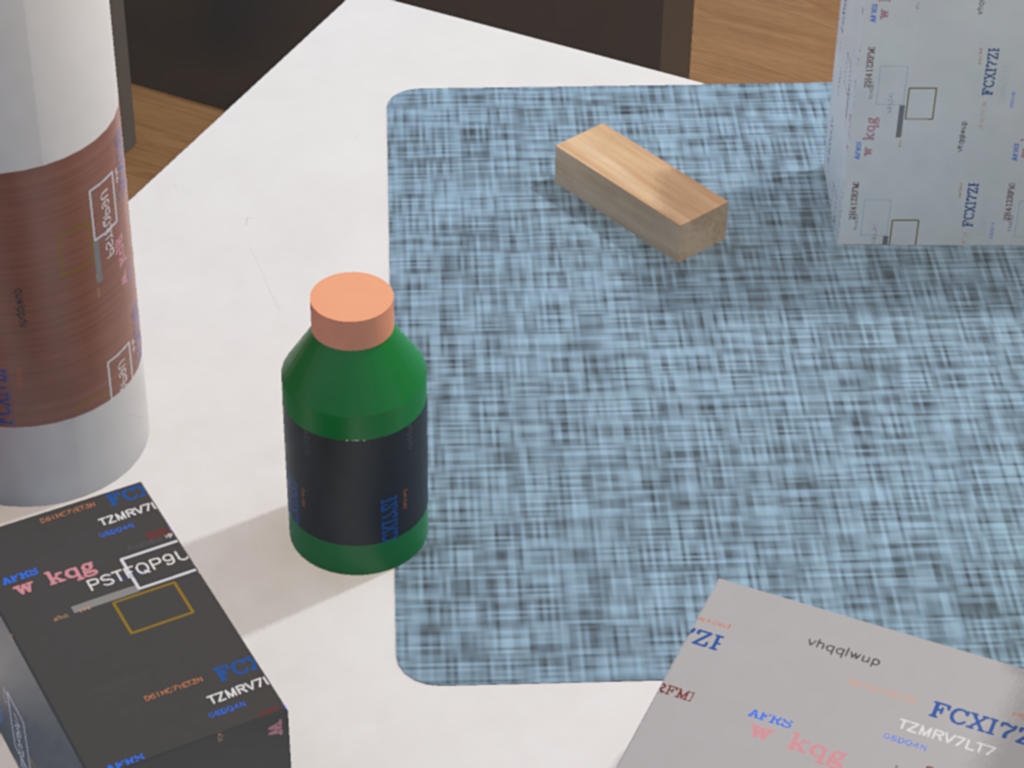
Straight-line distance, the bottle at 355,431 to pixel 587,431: 6 inches.
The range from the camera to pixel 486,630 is 38 inches.
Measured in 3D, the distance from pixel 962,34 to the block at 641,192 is 6 inches.
